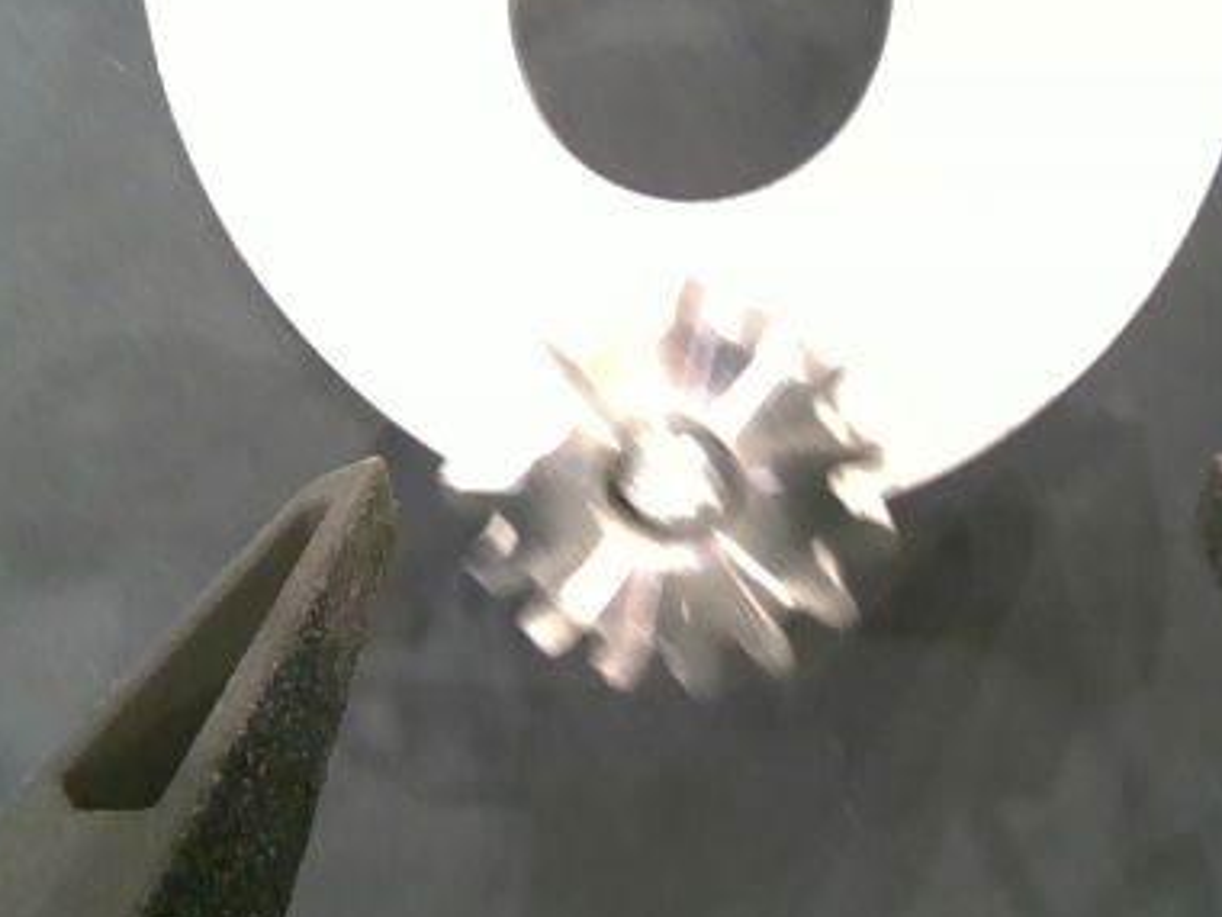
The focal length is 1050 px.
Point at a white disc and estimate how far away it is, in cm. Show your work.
Location: (959, 246)
Opposite edges: (226, 223), (1188, 223)
Size in the image = 1188 - 226 = 962 px
True size ≈ 12.7 cm
Depth = focal length * true size / size in the image = 1050 * 12.7 / 962 = 13.9 cm
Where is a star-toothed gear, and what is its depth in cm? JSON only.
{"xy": [680, 522], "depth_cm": 10.9}
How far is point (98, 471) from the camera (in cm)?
15.7
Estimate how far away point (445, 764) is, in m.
0.17
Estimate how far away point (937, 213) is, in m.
0.14
